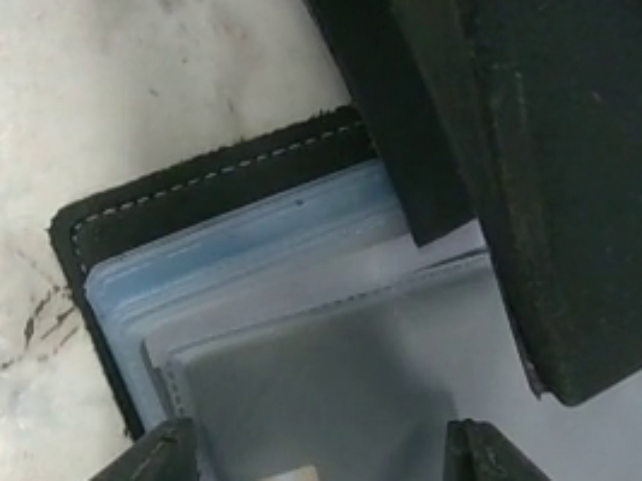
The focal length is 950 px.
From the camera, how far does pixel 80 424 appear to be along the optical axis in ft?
0.530

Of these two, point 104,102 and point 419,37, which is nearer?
point 419,37

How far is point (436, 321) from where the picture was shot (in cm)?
16.0

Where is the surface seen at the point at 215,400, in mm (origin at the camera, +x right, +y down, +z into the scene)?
(-17, 27, 155)

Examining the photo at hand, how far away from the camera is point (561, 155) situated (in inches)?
3.45

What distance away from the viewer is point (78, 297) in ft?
0.531

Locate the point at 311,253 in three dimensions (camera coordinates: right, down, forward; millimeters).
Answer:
(-1, 2, 157)

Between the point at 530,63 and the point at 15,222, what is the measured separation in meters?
0.107

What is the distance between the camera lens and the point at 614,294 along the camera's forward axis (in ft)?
0.330

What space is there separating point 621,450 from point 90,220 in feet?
0.337

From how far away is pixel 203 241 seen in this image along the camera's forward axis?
158 mm

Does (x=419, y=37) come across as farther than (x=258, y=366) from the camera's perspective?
No

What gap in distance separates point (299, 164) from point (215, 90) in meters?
0.020

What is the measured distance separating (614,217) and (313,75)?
0.279ft

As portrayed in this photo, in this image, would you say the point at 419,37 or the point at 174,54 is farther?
the point at 174,54

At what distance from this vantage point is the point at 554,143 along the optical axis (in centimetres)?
8.7

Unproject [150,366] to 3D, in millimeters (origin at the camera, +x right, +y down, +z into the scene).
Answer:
(-28, 21, 155)

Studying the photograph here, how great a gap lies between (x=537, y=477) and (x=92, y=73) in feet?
0.329

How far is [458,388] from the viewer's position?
0.161 m

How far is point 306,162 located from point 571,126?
81mm

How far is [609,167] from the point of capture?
9.1 centimetres
